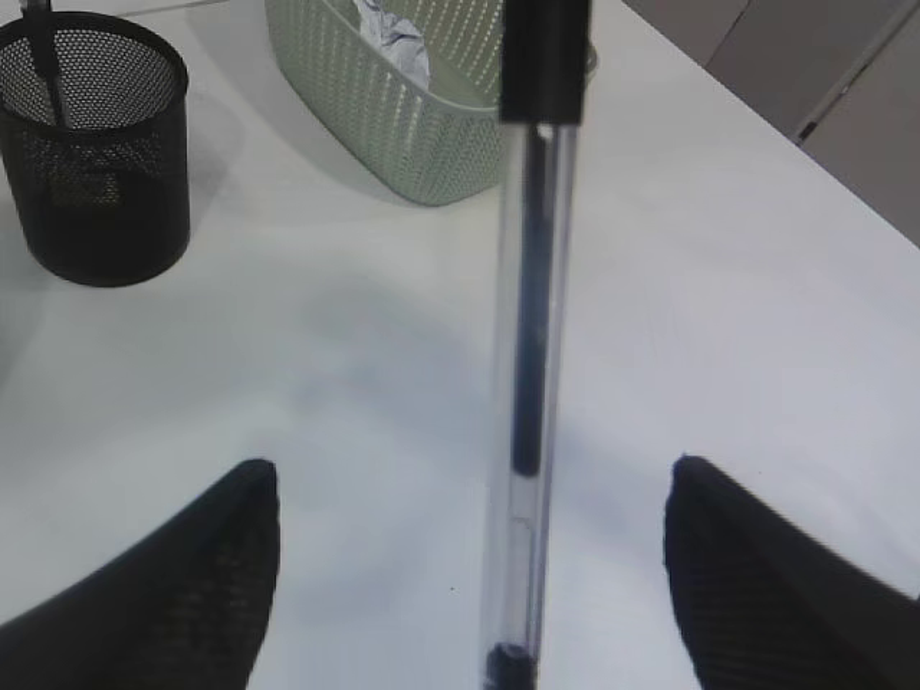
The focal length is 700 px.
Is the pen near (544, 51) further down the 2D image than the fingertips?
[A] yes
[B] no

[B] no

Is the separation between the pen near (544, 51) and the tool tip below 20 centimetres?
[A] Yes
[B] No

[A] Yes

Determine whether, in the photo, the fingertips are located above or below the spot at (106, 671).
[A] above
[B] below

[A] above

